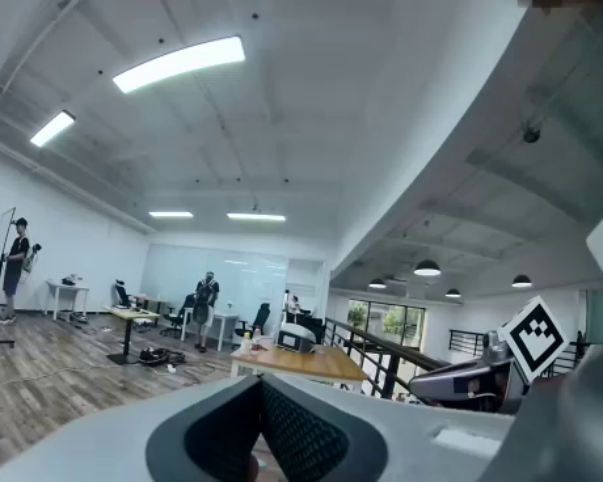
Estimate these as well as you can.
the spot at (95, 212) depth from viewpoint - 11 ft
depth of the spot at (282, 233) - 17 ft
the spot at (397, 286) range from camera - 22 ft
